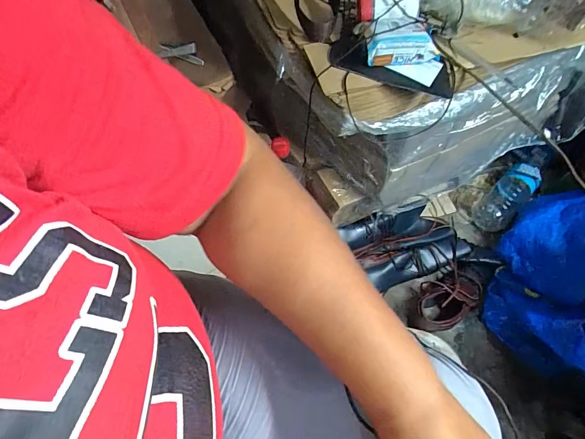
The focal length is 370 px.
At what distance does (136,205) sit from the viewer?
0.615 ft

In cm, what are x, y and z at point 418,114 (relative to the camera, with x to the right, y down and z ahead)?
(16.1, -13.4, 46.9)

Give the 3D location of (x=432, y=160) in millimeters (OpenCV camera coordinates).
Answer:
(227, -95, 595)

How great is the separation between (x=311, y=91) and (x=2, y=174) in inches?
15.20

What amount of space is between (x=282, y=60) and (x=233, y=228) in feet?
1.04

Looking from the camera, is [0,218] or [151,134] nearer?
[0,218]

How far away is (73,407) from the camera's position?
4.95 inches

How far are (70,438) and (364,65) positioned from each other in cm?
43.2

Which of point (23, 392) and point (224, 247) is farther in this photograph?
point (224, 247)

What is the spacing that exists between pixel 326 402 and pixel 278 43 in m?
0.42

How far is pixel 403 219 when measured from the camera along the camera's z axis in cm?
75.8

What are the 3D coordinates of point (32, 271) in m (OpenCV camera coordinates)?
(-0.093, 0.019, 0.130)

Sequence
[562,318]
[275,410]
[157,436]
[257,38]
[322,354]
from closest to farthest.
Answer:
[157,436]
[322,354]
[275,410]
[257,38]
[562,318]

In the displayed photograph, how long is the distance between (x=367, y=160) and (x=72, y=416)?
540 mm

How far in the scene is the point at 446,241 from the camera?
2.525 ft

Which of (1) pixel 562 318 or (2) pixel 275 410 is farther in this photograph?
(1) pixel 562 318

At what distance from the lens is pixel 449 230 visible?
2.490 feet

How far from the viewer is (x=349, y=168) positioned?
0.65 m

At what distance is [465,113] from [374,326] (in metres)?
0.37

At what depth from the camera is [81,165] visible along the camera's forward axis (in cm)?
15.6

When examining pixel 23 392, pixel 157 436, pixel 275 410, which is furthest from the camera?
pixel 275 410

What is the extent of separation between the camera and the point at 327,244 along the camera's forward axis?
0.769 feet

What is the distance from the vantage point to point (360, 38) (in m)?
0.42
